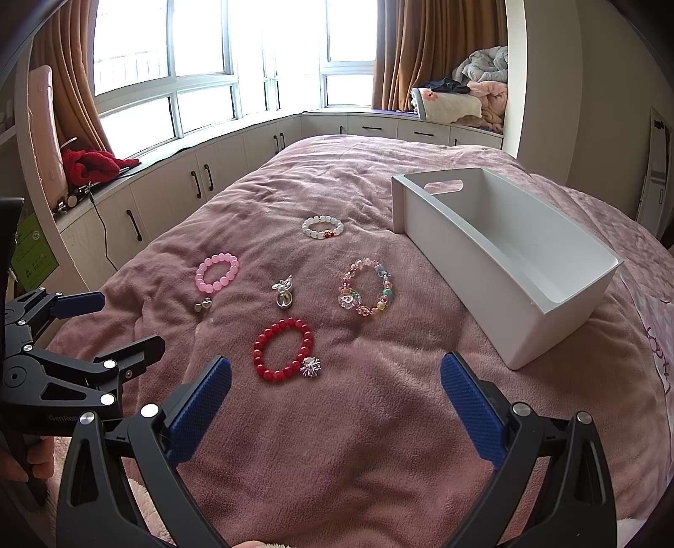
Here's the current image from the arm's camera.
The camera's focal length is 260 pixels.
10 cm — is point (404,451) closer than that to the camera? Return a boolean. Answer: false
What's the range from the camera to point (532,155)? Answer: 101.2 cm
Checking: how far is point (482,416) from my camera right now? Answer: 6.9 cm
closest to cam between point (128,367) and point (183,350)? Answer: point (128,367)
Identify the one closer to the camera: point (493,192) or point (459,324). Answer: point (459,324)
